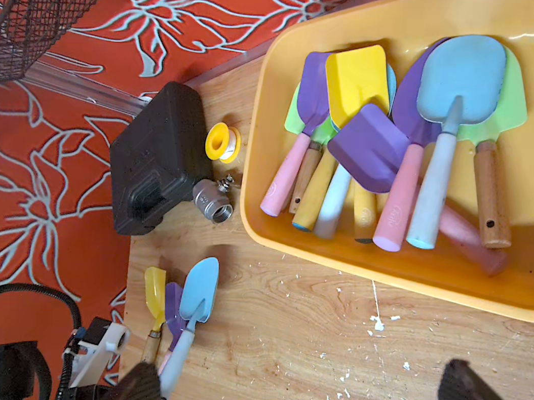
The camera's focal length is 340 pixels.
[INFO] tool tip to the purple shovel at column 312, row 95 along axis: 37 cm
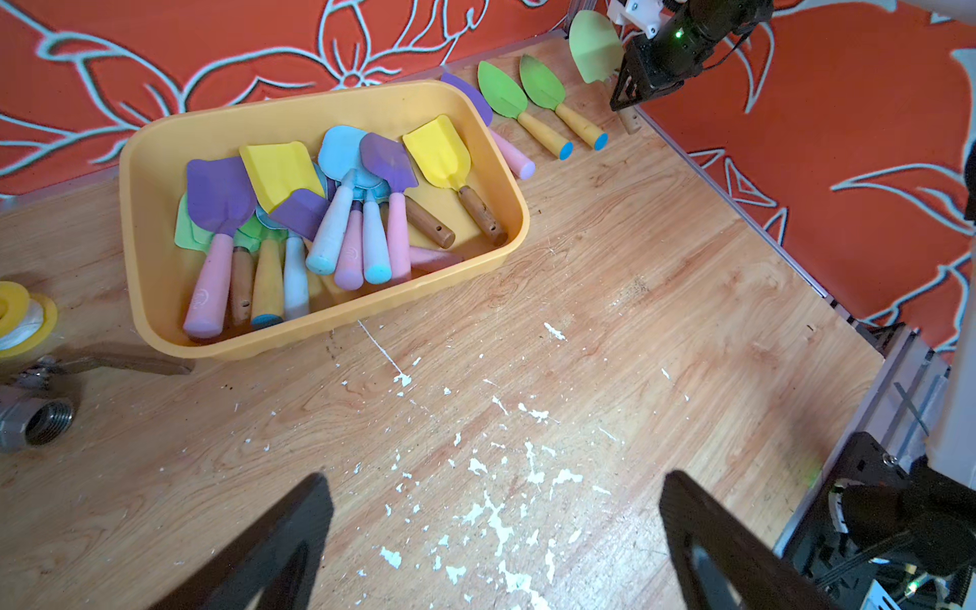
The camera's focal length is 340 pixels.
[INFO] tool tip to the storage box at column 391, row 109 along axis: 41 cm
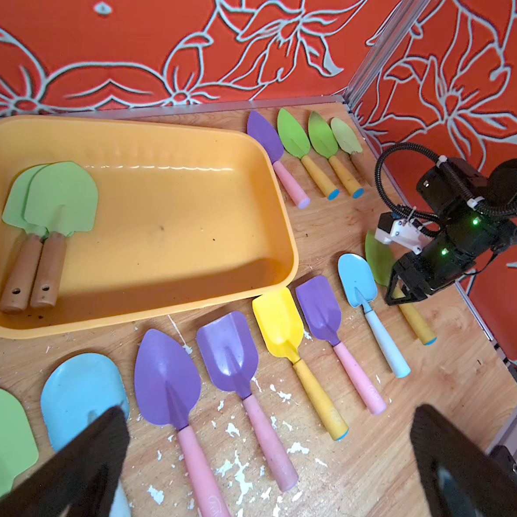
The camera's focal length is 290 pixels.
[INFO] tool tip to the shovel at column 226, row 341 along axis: 23 cm
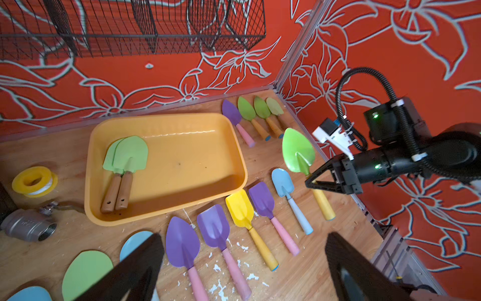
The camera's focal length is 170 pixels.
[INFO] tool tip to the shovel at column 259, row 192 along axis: 34 cm
